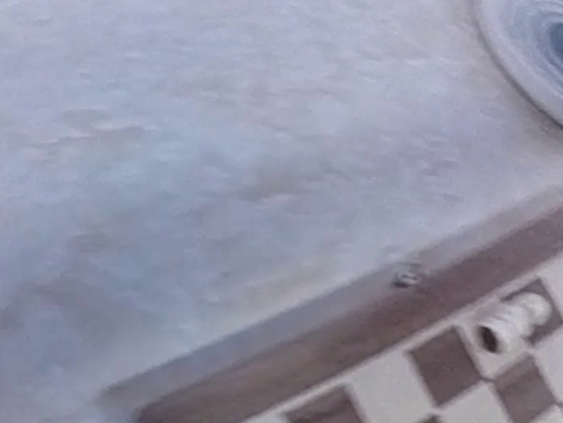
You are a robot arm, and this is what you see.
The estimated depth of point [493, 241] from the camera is 10.9in.
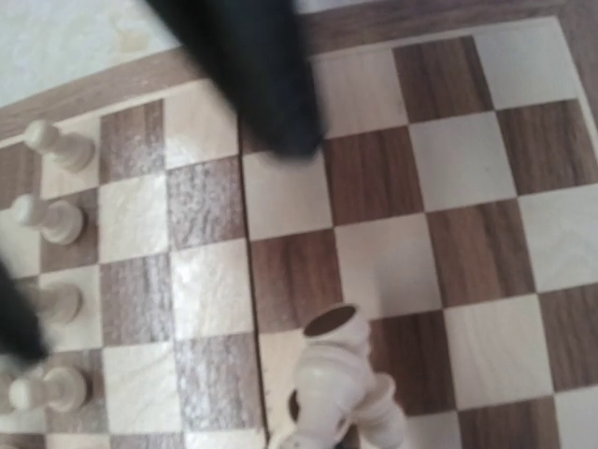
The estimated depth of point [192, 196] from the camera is 6.6in.
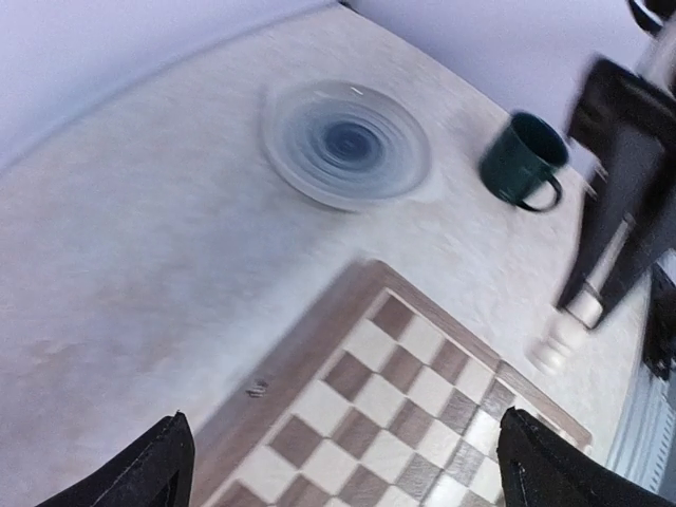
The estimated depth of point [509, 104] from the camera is 23.4in.
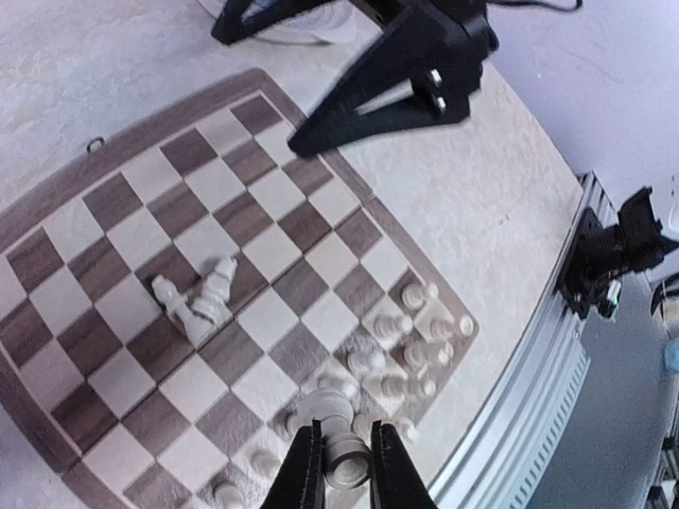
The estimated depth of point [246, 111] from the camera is 10.2in.
